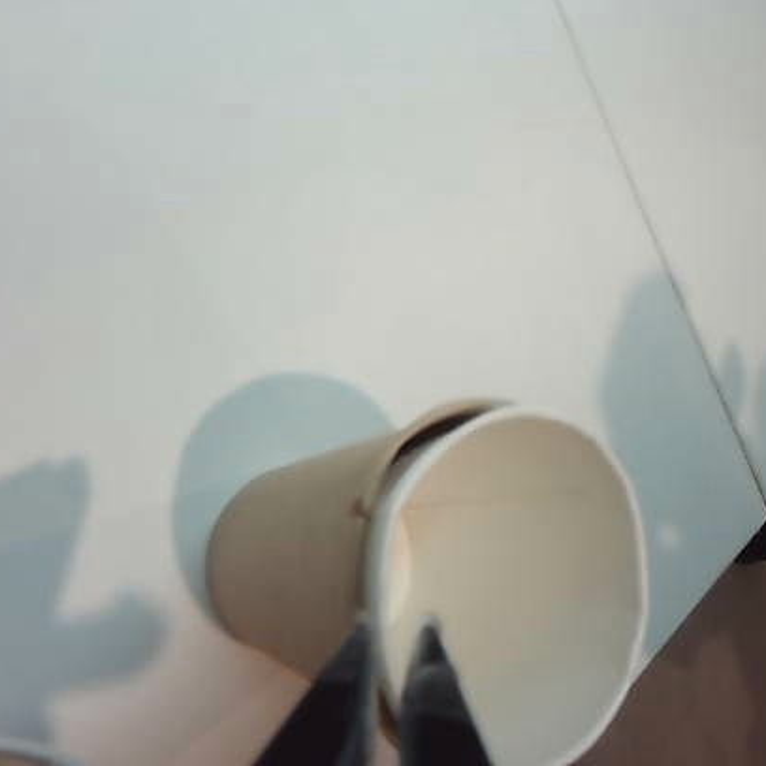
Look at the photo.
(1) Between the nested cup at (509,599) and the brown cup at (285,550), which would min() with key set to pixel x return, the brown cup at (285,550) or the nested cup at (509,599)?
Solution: the brown cup
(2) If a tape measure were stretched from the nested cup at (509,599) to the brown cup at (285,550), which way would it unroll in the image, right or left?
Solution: left
